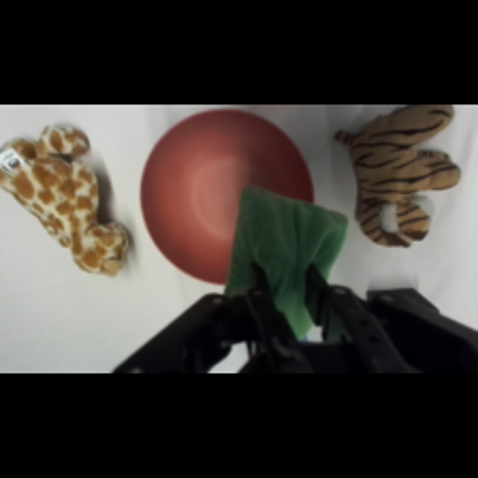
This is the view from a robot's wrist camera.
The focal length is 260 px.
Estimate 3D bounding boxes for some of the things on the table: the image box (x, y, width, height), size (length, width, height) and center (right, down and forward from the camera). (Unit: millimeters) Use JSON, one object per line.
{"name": "tiger plush toy", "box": [335, 105, 126, 143], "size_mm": [123, 91, 75], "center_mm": [162, -60, 254]}

